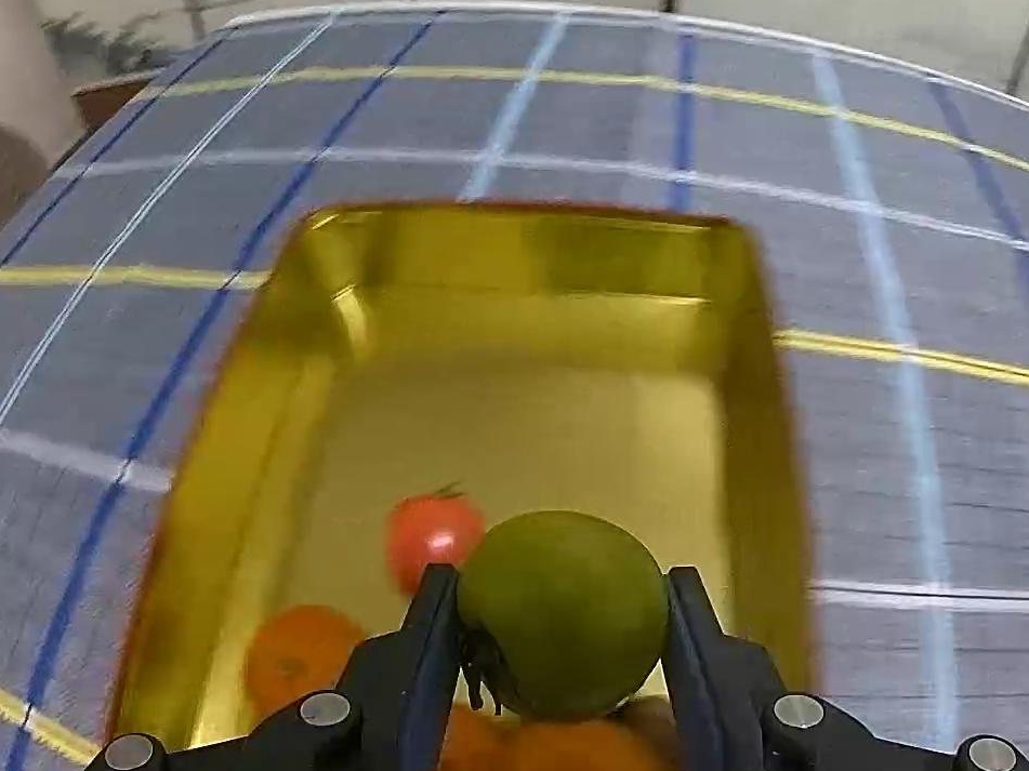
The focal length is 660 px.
Question: If the red tomato located at column 437, row 524 and the round green fruit located at column 564, row 607 were towed in a line straight toward the camera, would the round green fruit located at column 564, row 607 be in front?
Answer: Yes.

Question: First claim: the red tomato located at column 437, row 524 is closer to the camera than the round green fruit located at column 564, row 607. Second claim: the round green fruit located at column 564, row 607 is closer to the camera than the red tomato located at column 437, row 524. Which should be accepted, the second claim or the first claim?
Answer: The second claim.

